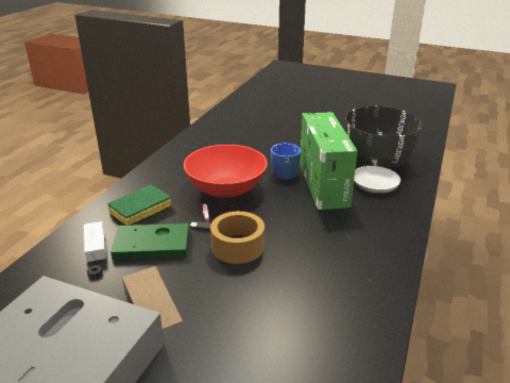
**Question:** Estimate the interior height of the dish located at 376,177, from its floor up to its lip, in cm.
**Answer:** 1.5

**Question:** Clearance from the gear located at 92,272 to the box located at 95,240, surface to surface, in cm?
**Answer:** 2.3

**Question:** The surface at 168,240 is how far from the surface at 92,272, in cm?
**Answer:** 14.4

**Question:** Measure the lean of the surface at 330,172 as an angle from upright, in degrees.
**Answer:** 0

